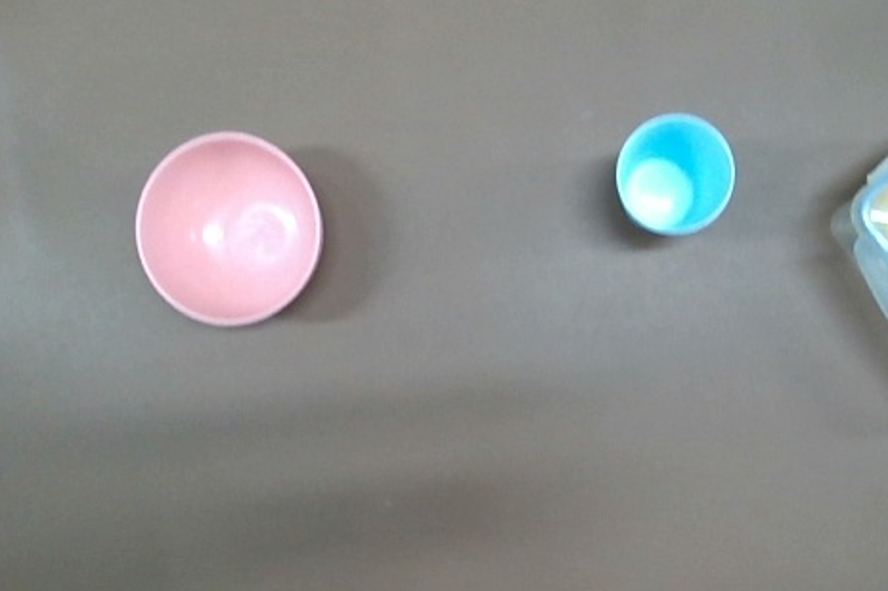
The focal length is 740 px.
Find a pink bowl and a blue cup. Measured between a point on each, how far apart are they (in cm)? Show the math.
Pink bowl: at (228, 213), depth ~ 55.8 cm
Blue cup: at (674, 161), depth ~ 55.1 cm
Gap in the image plane ~ 33.8 cm
Depth gap = 55.8 - 55.1 = 0.7 cm
Total distance = sqrt(gap in the image plane**2 + depth gap**2) = sqrt(33.8**2 + 0.7**2) = 33.8 cm
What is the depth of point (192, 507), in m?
0.586
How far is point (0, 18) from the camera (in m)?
0.578
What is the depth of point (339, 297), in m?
0.574
